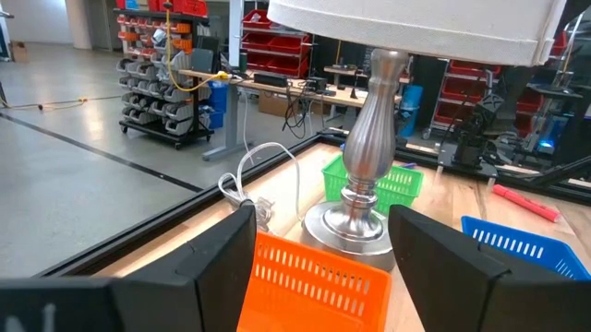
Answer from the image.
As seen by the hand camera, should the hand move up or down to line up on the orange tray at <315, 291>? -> down
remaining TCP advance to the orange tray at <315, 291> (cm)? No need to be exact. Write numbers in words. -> fourteen centimetres
